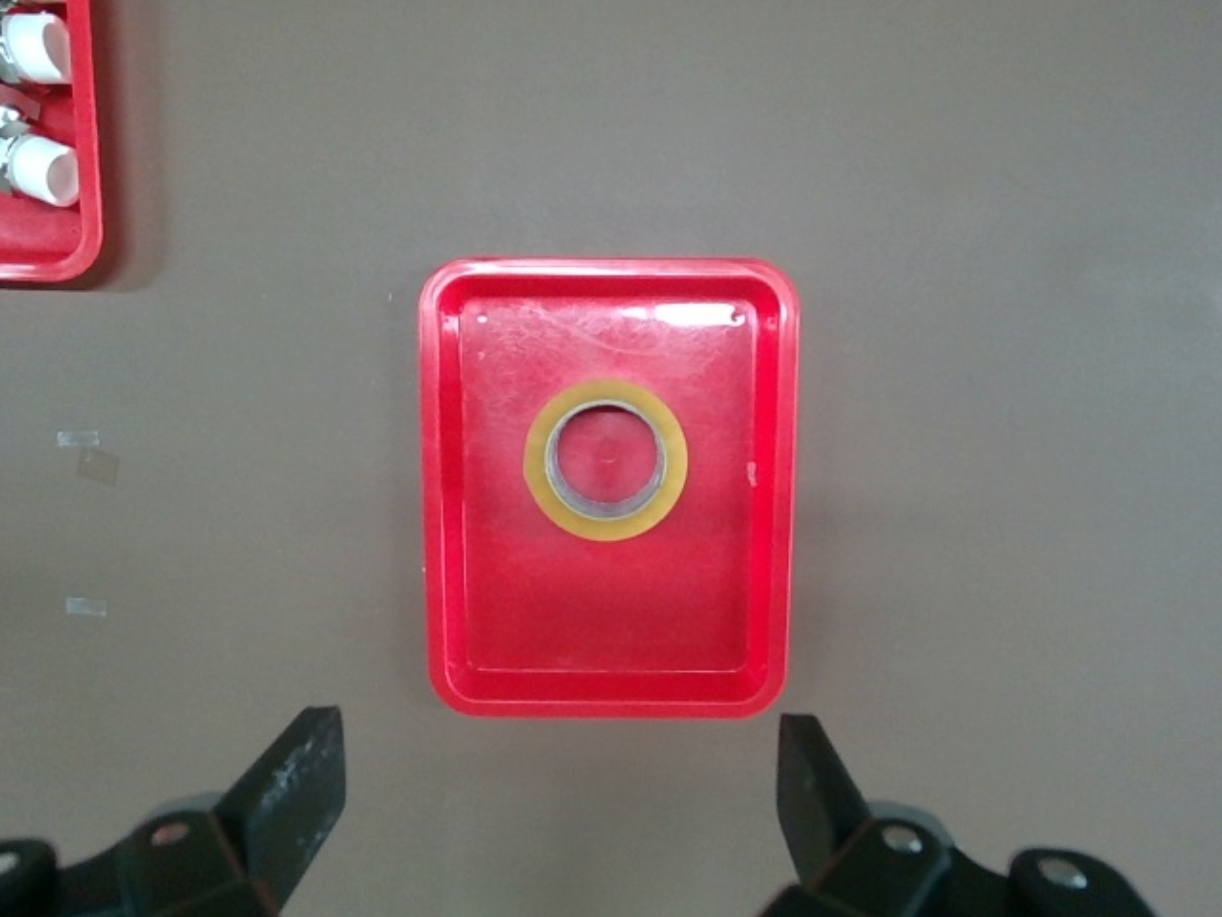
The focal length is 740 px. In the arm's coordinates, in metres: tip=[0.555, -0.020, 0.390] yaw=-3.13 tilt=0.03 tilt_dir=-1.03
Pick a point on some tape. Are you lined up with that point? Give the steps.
Tape: at (596, 520)
Spot straight below the gripper: (604, 493)
Error right in the image: about -0.004 m
Error up in the image: about -0.012 m
Image right, in the arm's axes = (cos(yaw), sin(yaw)) = (cos(-3.13), sin(-3.13)) = (-1.000, -0.012)
Image up, in the arm's axes = (-sin(yaw), cos(yaw)) = (0.012, -1.000)
Move = error right * image right + error up * image up = -0.004 * (-1.000, -0.012) + (-0.012) * (0.012, -1.000) = (0.004, 0.012) m
New position = tip + move = (0.555, -0.020) + (0.004, 0.012) = (0.559, -0.008) m
Length of the move = sqrt(0.004^2 + 0.012^2) = 0.013 m
Lined up (within 0.02 m)? 0.013 < 0.02, so yes
